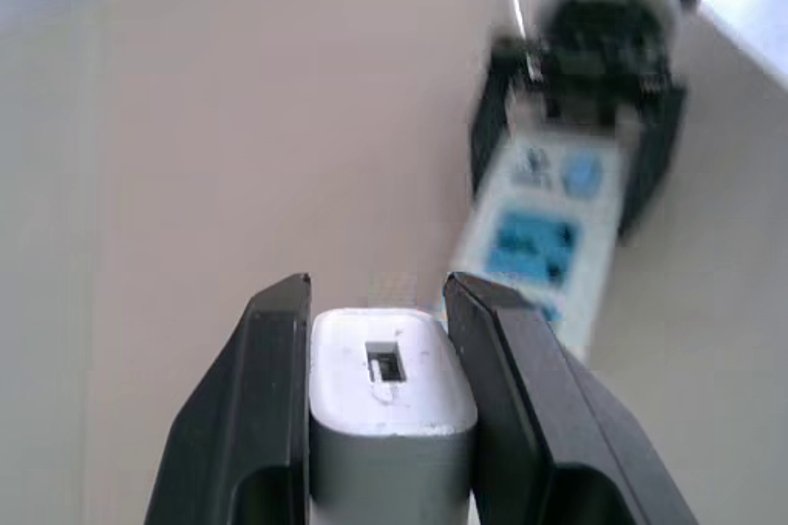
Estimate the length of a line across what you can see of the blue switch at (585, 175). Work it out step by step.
True size ≈ 1.6 cm
Endpoints: (563, 175), (601, 175)
Apparent size = 601 − 563 = 38 px
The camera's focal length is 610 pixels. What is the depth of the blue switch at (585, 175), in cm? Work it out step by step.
Distance from the camera = focal length × true size / apparent size = 610 × 1.6 / 38 = 25.7 cm
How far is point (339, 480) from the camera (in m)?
0.074
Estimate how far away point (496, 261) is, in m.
0.248
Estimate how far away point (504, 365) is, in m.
0.071
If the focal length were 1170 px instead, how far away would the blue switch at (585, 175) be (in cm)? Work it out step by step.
Distance from the camera = focal length × true size / apparent size = 1170 × 1.6 / 38 = 49.3 cm
